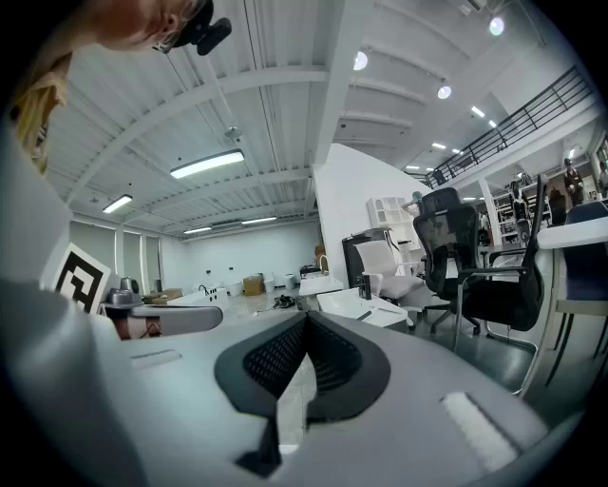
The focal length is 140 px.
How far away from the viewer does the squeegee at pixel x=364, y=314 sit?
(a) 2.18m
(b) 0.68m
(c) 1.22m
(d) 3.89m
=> (b) 0.68m
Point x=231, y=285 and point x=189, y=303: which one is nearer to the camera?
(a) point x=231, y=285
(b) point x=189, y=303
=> (b) point x=189, y=303
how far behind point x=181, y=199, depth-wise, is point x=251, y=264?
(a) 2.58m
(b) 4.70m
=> (a) 2.58m
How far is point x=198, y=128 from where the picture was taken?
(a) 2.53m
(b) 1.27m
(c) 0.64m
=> (b) 1.27m
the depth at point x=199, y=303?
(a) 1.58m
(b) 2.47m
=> (b) 2.47m
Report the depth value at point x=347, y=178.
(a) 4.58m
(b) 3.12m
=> (b) 3.12m
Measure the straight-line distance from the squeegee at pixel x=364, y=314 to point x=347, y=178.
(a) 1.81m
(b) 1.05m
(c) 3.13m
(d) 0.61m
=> (c) 3.13m
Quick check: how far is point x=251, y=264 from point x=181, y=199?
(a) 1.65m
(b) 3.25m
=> (b) 3.25m
